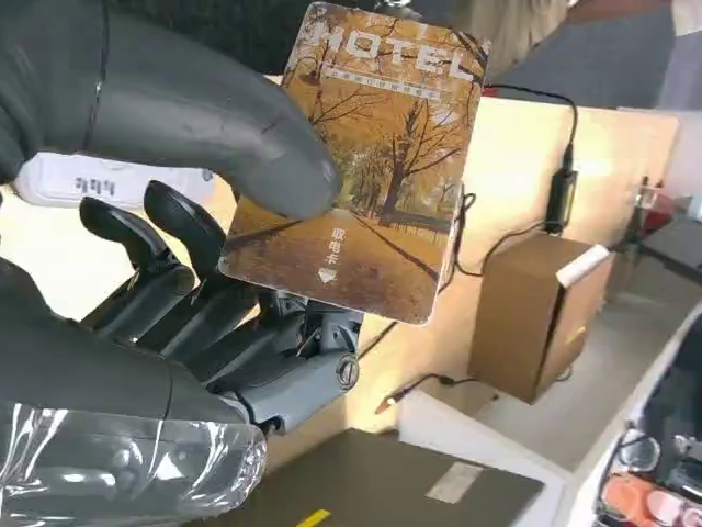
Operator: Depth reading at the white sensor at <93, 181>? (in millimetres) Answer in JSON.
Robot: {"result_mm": 275}
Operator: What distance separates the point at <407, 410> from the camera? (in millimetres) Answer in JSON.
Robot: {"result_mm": 680}
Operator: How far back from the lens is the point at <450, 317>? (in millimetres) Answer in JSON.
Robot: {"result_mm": 735}
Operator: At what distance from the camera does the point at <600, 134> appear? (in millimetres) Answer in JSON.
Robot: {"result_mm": 926}
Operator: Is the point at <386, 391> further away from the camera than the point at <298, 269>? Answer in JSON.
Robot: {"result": true}
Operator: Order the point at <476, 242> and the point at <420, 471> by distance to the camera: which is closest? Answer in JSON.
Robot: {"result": "point at <420, 471>"}
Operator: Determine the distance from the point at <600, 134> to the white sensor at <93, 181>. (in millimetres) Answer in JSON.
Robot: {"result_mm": 924}
